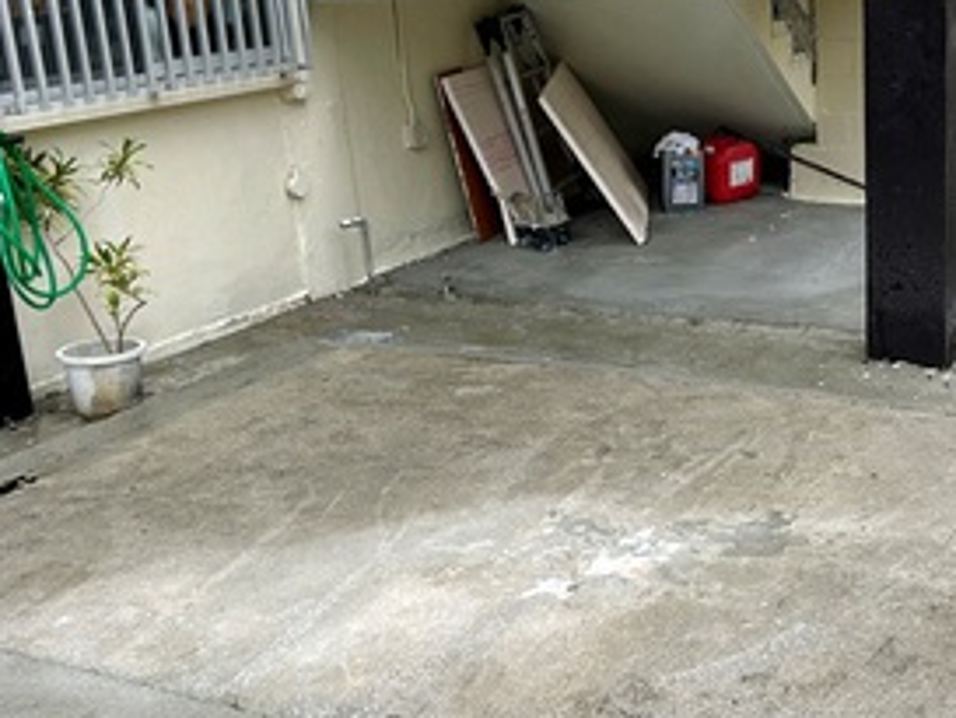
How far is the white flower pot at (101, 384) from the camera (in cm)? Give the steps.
Endpoints: (56, 356), (145, 356)
Actual size ≈ 32.1 cm
Size in the image = 145 - 56 = 89 px
Focal length ≈ 1240 px
Distance = focal length * actual size / size in the image = 1240 * 32.1 / 89 = 447.2 cm
